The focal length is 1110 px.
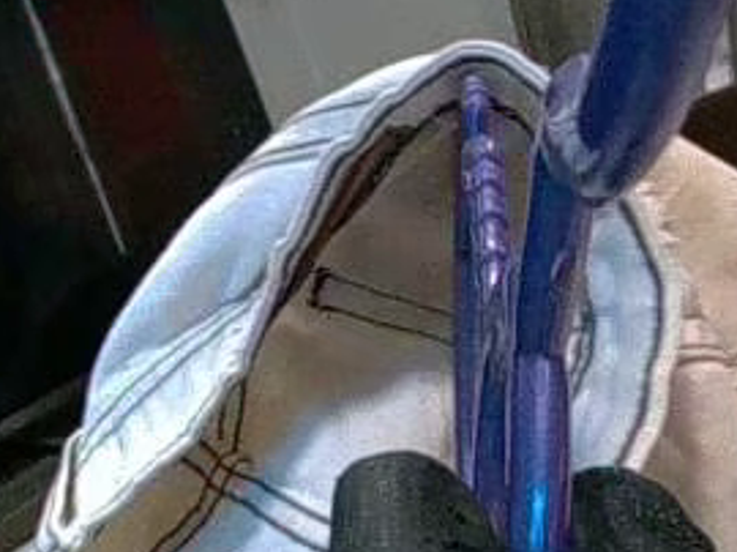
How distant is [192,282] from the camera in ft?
0.804

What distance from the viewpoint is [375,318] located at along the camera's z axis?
0.744 feet

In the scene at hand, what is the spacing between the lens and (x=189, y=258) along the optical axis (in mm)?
246

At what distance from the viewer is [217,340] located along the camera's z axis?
232 mm

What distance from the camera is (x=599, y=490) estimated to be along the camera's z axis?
0.278 feet

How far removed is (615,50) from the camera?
0.067 metres

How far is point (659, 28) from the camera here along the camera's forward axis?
0.065 metres

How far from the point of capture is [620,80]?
6.7 centimetres

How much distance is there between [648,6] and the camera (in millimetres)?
64
